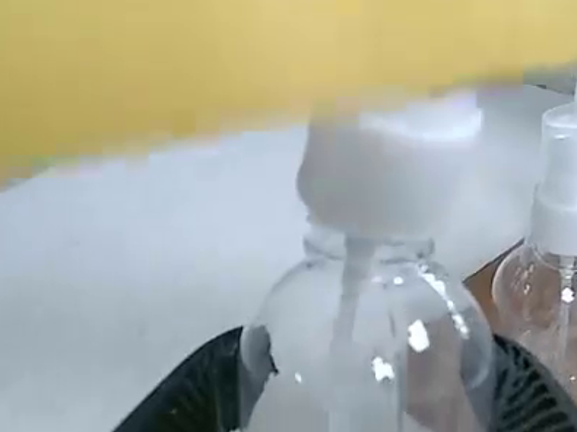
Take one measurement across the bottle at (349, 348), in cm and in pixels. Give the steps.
Real span: about 4.4 cm
Endpoints: (241, 352), (493, 343)
Span in the image = sqrt((493 - 241)^2 + (352 - 343)^2) = 252 px
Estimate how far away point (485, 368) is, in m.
0.112
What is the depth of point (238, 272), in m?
0.397
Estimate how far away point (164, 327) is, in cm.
35.6
